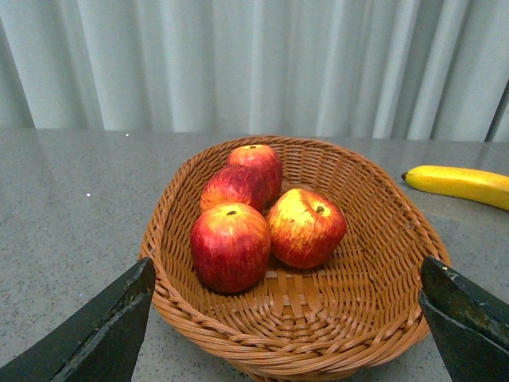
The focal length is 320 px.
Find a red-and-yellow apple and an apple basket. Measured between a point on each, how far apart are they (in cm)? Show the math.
Red-and-yellow apple: pixel (231, 236), depth ≈ 23.8 cm
Apple basket: pixel (335, 318), depth ≈ 24.4 cm
Difference across the image ≈ 10.2 cm
Depth difference = 24.4 - 23.8 = 0.6 cm
Straight-line distance = √(difference across the image² + depth difference²) = √(10.2² + 0.6²) = 10.2 cm
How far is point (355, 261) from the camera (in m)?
0.304
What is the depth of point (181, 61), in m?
0.596
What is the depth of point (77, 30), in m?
0.597
